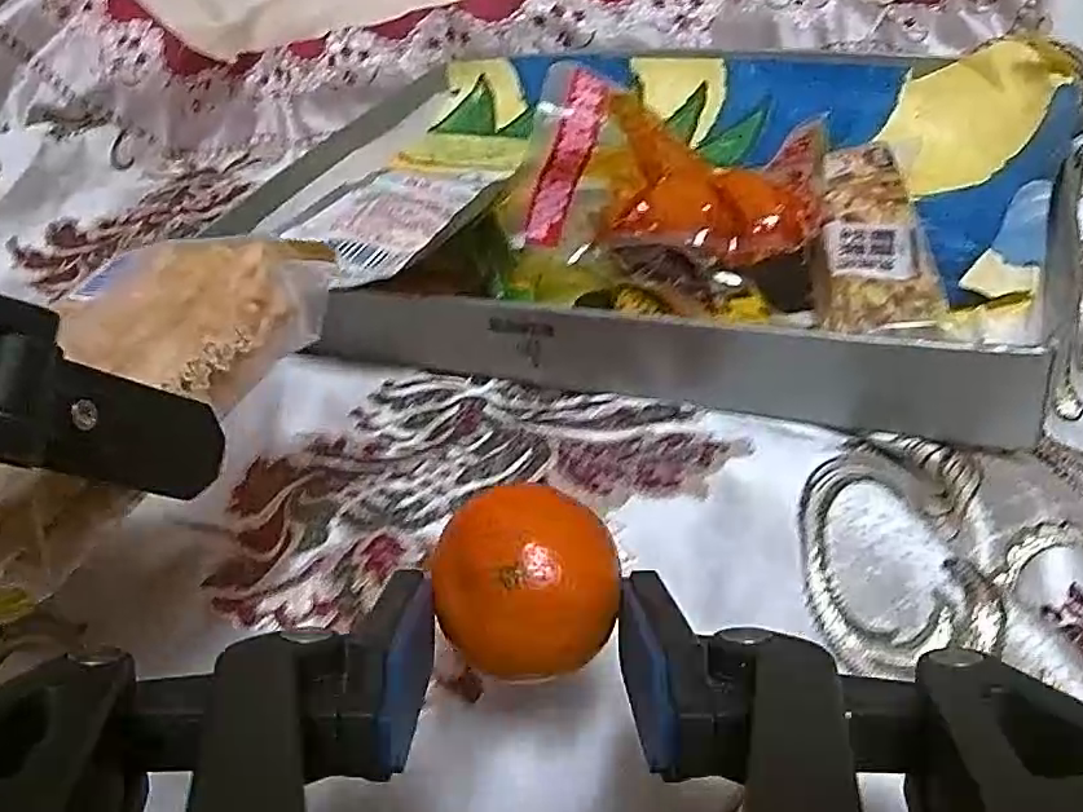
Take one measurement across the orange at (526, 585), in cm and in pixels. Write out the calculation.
Actual size ~ 2.9 cm
Edge pixels: (511, 485), (541, 677)
Size in pixels = sqrt((541 - 511)**2 + (677 - 485)**2) = 194 px
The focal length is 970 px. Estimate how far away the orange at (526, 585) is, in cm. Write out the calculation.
Distance = focal length * actual size / size in pixels = 970 * 2.9 / 194 = 14.5 cm
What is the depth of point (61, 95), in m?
0.561
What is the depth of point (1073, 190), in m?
0.301
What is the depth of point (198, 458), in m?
0.150
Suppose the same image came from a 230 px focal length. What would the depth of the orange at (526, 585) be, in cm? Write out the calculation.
Distance = focal length * actual size / size in pixels = 230 * 2.9 / 194 = 3.4 cm
